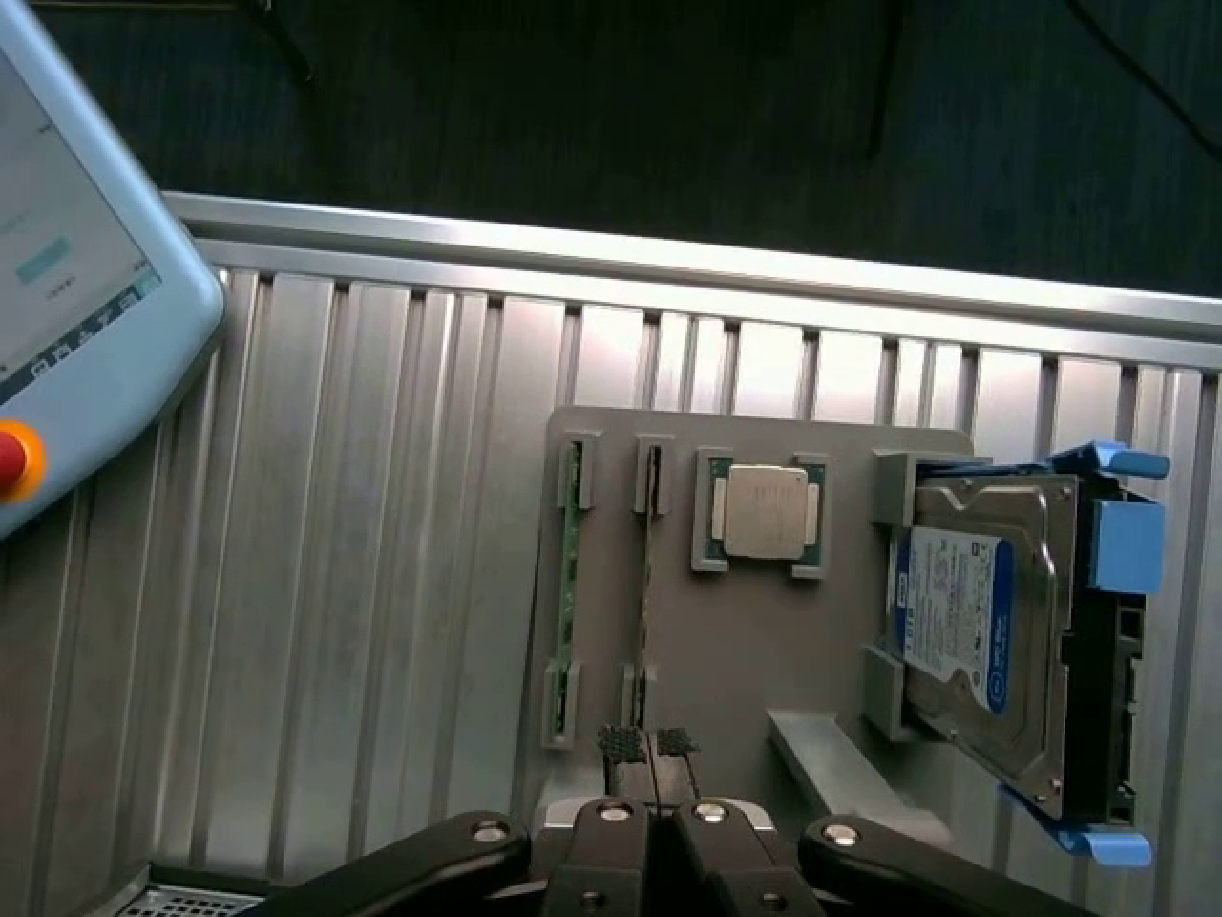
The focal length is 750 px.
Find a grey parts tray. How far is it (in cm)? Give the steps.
Position in the image: (749, 635)
Edge pixels: (534, 607), (881, 629)
Size in pixels = sqrt((881 - 534)**2 + (629 - 607)**2) = 348 px
Actual size ~ 17.0 cm
Depth = focal length * actual size / size in pixels = 750 * 17.0 / 348 = 36.6 cm
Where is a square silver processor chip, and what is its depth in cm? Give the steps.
Position in the image: (766, 495)
Edge pixels: (763, 558), (767, 467)
Size in pixels = sqrt((767 - 763)**2 + (558 - 467)**2) = 91 px
Actual size ~ 4.3 cm
Depth = focal length * actual size / size in pixels = 750 * 4.3 / 91 = 35.4 cm
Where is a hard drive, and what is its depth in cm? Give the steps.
Position in the image: (1020, 654)
Edge pixels: (1006, 784), (1022, 475)
Size in pixels = sqrt((1022 - 1006)**2 + (784 - 475)**2) = 309 px
Actual size ~ 10.1 cm
Depth = focal length * actual size / size in pixels = 750 * 10.1 / 309 = 24.5 cm
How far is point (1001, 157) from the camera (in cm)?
124.1
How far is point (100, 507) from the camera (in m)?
0.38
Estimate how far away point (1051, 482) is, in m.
0.23
